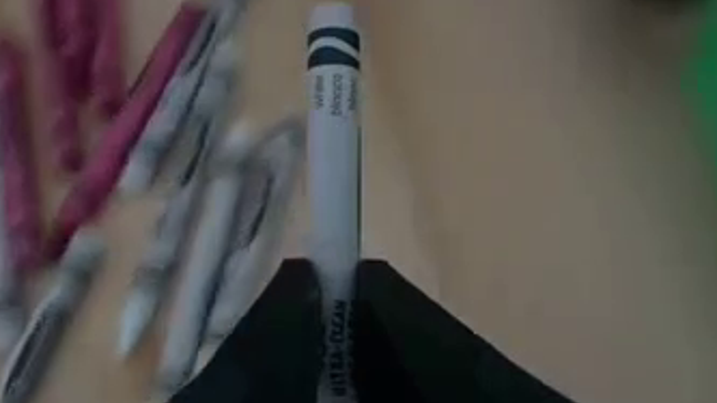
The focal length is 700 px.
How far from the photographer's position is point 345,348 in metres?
0.096

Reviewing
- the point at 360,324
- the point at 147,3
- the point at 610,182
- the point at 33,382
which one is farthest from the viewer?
the point at 147,3

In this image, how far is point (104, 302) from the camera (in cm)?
18.3

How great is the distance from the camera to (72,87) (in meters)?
0.203

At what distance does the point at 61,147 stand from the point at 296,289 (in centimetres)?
13.2

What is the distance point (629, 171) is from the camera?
195mm

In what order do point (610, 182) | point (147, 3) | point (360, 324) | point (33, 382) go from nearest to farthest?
point (360, 324)
point (33, 382)
point (610, 182)
point (147, 3)

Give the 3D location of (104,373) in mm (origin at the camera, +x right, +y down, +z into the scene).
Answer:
(-66, 45, 176)

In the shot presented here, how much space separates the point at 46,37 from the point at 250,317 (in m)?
0.164

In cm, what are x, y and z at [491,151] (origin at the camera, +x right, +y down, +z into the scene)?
(3.6, -1.4, 19.8)

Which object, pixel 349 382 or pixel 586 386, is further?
pixel 586 386

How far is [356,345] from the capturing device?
0.093 meters

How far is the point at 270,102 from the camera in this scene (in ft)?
0.670

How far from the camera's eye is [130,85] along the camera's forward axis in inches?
8.15

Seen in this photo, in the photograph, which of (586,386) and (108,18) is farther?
(108,18)

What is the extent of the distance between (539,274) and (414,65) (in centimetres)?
6.9

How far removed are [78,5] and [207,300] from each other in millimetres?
107

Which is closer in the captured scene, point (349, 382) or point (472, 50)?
point (349, 382)

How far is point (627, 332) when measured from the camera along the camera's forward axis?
180mm

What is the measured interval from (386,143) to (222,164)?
46 mm

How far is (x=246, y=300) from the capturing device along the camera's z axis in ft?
0.601

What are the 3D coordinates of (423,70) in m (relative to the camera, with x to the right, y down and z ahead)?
(0.018, -0.039, 0.207)
